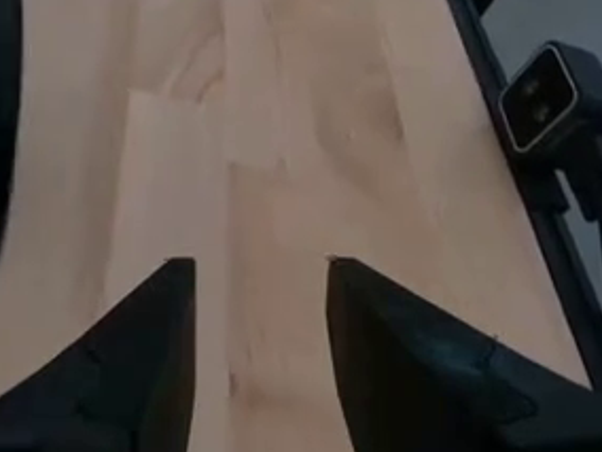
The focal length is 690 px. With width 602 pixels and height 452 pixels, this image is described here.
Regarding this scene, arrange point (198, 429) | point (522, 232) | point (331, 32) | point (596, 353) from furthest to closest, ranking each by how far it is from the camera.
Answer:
point (331, 32) > point (522, 232) > point (596, 353) > point (198, 429)

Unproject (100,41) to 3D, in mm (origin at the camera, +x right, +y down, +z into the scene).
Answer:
(-100, -92, 327)

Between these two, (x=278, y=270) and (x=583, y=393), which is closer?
(x=583, y=393)

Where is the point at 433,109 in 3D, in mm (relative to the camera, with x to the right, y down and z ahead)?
(71, -64, 385)

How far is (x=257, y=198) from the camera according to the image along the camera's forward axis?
0.304 meters

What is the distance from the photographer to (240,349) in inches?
10.23

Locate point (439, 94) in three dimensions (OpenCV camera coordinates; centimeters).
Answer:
(7.6, -7.4, 39.5)

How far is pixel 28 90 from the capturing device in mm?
293

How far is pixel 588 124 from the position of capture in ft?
1.106

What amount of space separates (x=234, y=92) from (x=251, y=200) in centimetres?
6.8

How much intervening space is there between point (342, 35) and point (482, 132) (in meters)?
0.096

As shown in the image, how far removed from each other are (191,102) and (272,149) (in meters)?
0.045

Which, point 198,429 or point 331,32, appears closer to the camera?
point 198,429

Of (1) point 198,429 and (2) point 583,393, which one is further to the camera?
(1) point 198,429

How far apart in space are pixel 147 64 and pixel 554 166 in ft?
0.682

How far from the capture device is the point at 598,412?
0.067m

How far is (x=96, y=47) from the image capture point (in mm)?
324

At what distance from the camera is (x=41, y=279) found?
24.5cm

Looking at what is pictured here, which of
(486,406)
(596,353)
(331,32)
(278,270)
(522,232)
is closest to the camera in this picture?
(486,406)

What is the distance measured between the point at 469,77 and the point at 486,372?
0.367 metres

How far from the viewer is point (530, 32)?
7.800 ft

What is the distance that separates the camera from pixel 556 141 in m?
0.348

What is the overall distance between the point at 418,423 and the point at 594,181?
0.289 metres
